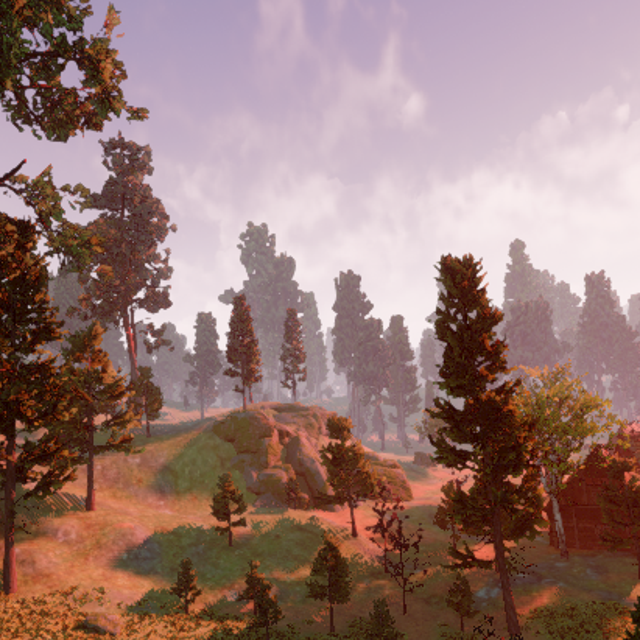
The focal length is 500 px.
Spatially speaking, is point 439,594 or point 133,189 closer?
point 439,594

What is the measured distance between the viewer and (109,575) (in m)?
35.1

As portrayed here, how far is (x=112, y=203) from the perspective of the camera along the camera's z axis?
75.3 meters

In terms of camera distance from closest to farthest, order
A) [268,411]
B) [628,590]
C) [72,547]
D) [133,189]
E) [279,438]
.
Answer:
[628,590] → [72,547] → [279,438] → [268,411] → [133,189]

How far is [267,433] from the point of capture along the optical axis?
189ft

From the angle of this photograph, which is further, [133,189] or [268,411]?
[133,189]

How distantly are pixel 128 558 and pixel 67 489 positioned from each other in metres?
14.7

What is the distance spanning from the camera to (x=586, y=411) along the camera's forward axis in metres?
38.3

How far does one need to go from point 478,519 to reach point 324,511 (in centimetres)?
2555

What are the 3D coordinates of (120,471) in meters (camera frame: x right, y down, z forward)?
(-21.42, 16.56, 53.54)

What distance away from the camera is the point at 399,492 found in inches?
2367

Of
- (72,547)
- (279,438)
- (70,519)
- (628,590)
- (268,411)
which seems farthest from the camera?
(268,411)

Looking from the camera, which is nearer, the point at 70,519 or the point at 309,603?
the point at 309,603

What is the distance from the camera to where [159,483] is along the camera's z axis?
5254cm

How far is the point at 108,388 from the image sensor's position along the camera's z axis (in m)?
46.4

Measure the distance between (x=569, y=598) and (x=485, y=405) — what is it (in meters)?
15.9

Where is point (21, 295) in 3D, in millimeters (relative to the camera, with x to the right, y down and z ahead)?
(-20222, -1456, 35274)

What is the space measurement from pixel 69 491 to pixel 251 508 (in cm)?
1760

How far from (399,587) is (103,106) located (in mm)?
43627

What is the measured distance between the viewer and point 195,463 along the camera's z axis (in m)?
55.4

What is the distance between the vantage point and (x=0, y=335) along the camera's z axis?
3304 cm

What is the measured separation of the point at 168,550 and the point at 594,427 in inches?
1384

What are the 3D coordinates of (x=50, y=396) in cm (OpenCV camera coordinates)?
(-1773, 523, 3351)
